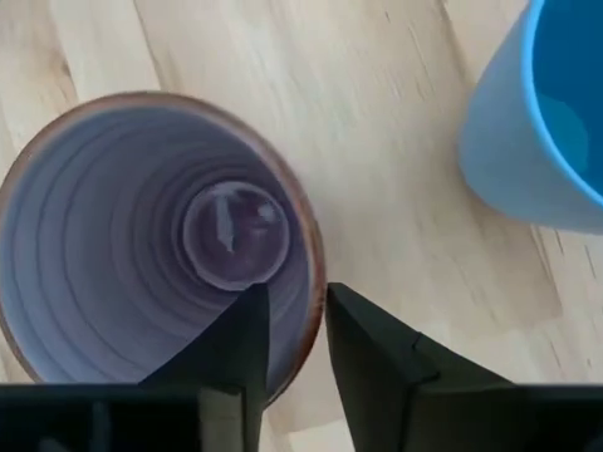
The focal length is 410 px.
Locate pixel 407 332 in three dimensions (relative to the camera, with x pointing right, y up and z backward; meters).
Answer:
(0.020, -0.020, -0.079)

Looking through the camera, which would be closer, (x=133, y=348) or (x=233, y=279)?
(x=133, y=348)

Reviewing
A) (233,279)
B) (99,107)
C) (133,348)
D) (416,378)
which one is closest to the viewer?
(416,378)

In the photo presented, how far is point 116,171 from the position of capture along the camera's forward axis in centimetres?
13.1

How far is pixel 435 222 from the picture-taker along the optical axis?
0.626 ft

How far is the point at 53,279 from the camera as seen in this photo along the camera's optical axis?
0.12 metres

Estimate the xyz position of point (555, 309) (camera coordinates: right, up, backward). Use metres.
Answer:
(0.110, -0.036, -0.186)

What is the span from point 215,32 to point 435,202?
138 mm

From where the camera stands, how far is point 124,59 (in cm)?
20.9

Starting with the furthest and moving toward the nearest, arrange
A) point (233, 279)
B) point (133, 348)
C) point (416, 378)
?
point (233, 279) > point (133, 348) > point (416, 378)

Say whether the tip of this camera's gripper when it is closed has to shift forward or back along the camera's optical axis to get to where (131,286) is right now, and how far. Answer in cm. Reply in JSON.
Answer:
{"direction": "forward", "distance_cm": 3.2}

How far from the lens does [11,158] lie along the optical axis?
0.22 meters

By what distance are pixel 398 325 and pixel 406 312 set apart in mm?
114

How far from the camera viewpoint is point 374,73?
195mm

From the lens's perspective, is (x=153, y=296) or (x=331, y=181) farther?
(x=331, y=181)

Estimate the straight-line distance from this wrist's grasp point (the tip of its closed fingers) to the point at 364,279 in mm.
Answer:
88

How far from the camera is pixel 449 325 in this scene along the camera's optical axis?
0.621 feet

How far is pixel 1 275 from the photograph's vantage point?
3.99 inches

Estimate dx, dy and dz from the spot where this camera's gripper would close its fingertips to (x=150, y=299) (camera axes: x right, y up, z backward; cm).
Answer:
(-5.7, -0.8, -3.7)

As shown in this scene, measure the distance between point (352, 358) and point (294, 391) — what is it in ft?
0.40

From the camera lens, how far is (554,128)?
0.598ft

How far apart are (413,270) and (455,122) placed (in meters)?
0.07

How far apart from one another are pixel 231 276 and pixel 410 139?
0.340 feet

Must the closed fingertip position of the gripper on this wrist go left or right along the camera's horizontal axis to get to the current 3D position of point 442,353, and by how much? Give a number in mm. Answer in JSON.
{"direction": "right", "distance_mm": 23}

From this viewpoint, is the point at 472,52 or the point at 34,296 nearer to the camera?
the point at 34,296

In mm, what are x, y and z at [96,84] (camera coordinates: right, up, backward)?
(-112, 77, -211)

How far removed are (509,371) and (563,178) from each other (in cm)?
12.9
